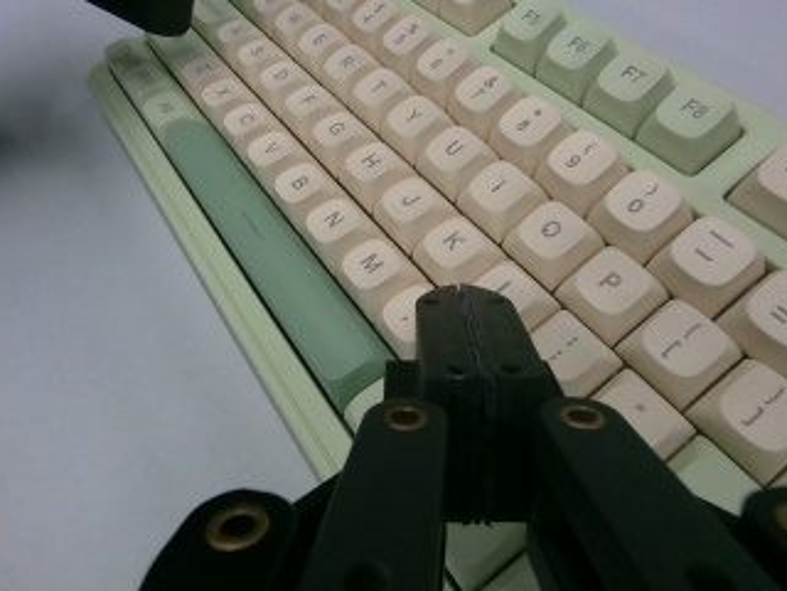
**The green space bar and the keyboard: which of them is farther from the lens? Answer in a sentence.**
I'd go with the keyboard.

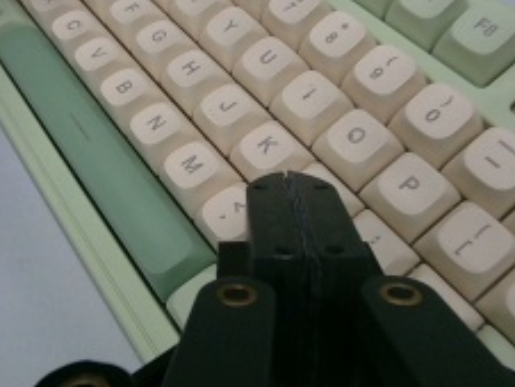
**The keyboard and the green space bar at (x=160, y=240): which of them is farther from the lens? Answer in a sentence.**
I'd go with the keyboard.

